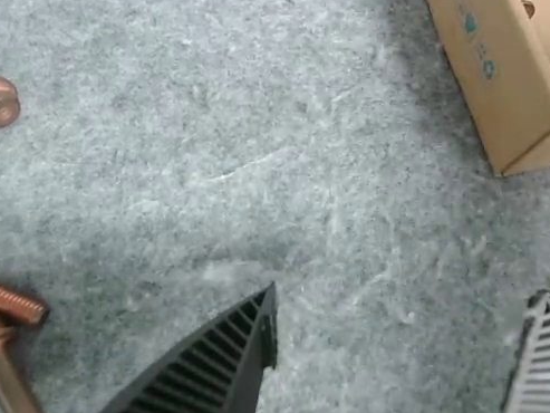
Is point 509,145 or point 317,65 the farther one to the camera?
point 317,65

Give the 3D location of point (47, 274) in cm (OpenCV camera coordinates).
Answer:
(-8.3, 2.5, 19.1)

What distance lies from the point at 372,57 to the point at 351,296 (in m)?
0.11

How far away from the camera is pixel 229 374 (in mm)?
99

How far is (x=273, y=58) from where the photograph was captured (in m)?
0.23

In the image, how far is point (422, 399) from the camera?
0.18 m

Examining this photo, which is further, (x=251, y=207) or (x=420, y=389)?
(x=251, y=207)

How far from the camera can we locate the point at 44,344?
18.3cm

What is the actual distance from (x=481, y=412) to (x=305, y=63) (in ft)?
0.53

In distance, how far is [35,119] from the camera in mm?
212

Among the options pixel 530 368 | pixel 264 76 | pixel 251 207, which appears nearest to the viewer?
pixel 530 368

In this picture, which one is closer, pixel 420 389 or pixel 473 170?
pixel 420 389

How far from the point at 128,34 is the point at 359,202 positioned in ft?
0.41

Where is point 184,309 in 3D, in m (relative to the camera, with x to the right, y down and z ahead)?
(-0.033, 0.038, 0.189)

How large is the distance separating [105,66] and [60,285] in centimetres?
9.4

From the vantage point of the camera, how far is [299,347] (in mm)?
186

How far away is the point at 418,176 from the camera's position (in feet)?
0.69

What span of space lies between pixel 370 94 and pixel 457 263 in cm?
8.4

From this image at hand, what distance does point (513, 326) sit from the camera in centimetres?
19.2

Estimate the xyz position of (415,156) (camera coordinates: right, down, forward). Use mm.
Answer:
(61, -22, 215)

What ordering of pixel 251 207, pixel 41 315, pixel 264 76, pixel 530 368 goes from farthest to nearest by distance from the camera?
pixel 264 76 → pixel 251 207 → pixel 41 315 → pixel 530 368

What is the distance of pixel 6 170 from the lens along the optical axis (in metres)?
0.20
